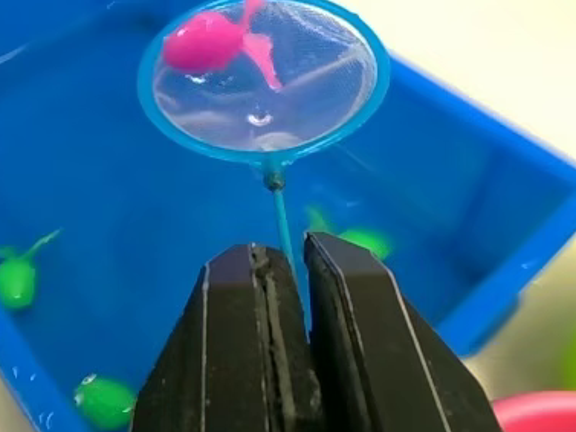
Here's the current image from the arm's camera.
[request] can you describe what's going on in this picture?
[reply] a dark two-fingered gripper is holding a small blue net over a blue bin. there's a pink fish-like toy in the net, and a few green ones are down in the bin. part of something pinkish-red shows at the bottom right corner.
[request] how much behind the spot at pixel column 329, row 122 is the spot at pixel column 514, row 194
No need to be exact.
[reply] About 3 inches
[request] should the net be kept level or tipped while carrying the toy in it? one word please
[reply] level
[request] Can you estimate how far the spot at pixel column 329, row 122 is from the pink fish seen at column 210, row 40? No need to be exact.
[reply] About 2 inches
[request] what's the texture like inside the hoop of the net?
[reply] fine see-through mesh
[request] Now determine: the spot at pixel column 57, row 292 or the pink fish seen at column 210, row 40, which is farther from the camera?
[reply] The spot at pixel column 57, row 292
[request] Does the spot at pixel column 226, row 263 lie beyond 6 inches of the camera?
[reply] No
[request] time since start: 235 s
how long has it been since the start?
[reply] 235 seconds
